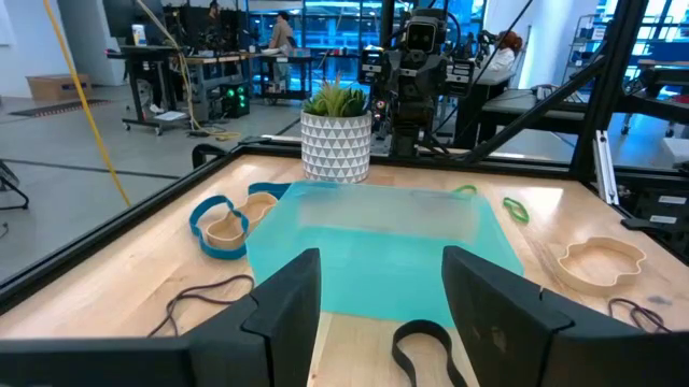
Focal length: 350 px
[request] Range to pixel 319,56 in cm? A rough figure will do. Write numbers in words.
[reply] Four hundred eighty-one centimetres
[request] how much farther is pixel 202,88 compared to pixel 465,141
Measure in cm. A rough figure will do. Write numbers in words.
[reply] Three hundred nineteen centimetres
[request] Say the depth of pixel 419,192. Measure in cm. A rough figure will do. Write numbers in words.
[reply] Forty-six centimetres
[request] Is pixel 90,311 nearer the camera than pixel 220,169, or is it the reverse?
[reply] Pixel 90,311
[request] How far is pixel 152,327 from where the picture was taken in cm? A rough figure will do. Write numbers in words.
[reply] Thirty-one centimetres
